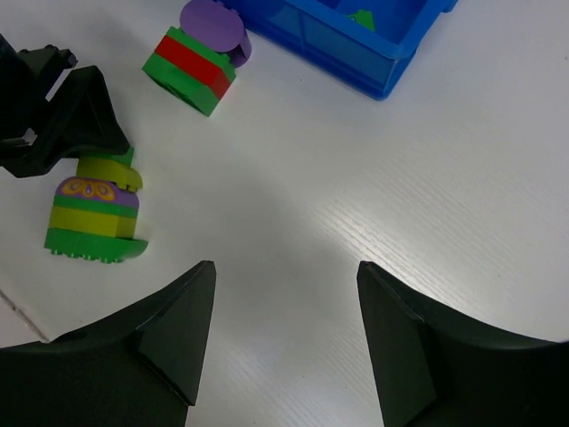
Q1. What's the range from the camera to the spot at (90,302)?
A: 688 mm
B: 481 mm
C: 336 mm
A1. C

Q2. What's the depth to the spot at (445,119)?
A: 310 mm
B: 178 mm
A2. A

Q3. What's the depth to the spot at (539,359)?
A: 182 mm
B: 90 mm
C: 44 mm
D: 370 mm
A3. C

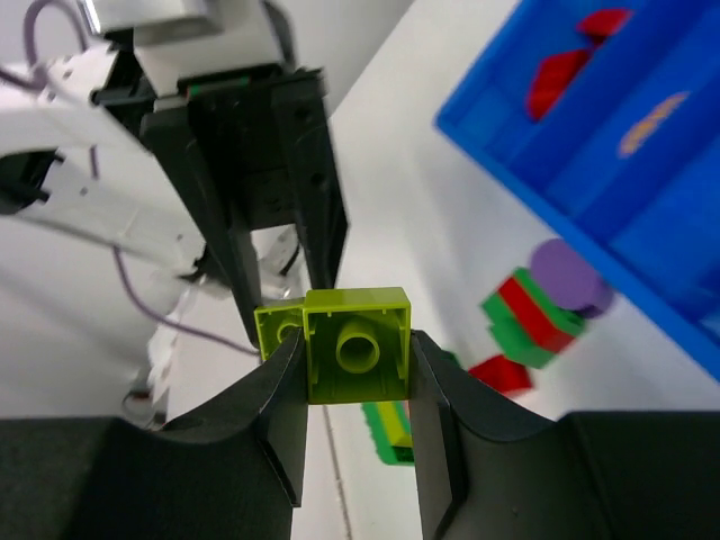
Q4. What's the range from the camera to the spot at (640,151)?
A: 782 mm
B: 392 mm
C: 554 mm
D: 278 mm
A4. D

Q5. What's the depth to the spot at (307,154)?
A: 206 mm
B: 302 mm
A5. A

Q6. What's the depth to the spot at (665,275)?
A: 292 mm
B: 133 mm
A6. A

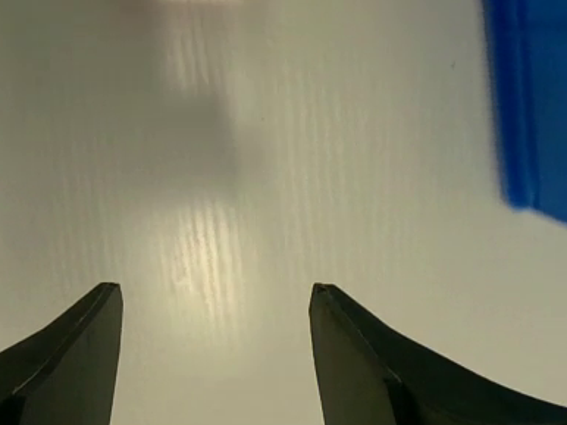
Q7. What's the range from the camera to the spot at (450,77)?
A: 277 mm
B: 812 mm
C: 474 mm
D: 162 mm
A7. A

Q8. What's the depth to the spot at (50,362)?
A: 48 mm
B: 90 mm
A8. B

Q9. What's the depth to the spot at (188,303)?
A: 153 mm
B: 272 mm
C: 86 mm
D: 49 mm
A9. B

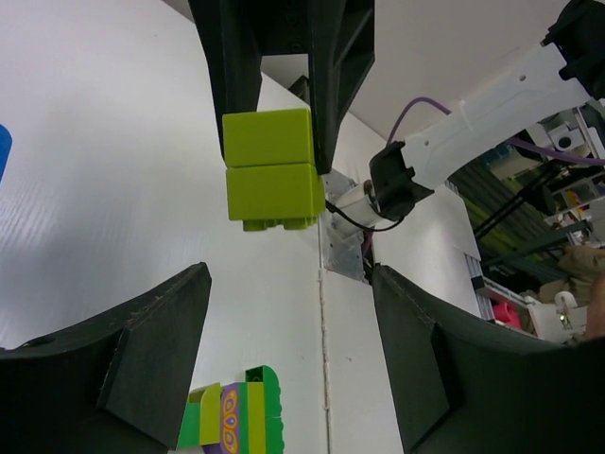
Q10. What's the range from the camera to the spot at (328,109)?
A: 66 mm
B: 144 mm
C: 30 mm
D: 315 mm
A10. B

Q11. What's the depth to the spot at (113,438)?
A: 48 mm
B: 77 mm
C: 29 mm
D: 125 mm
A11. B

Q12. What's the depth to the spot at (573,262)?
A: 1432 mm
B: 2121 mm
A12. B

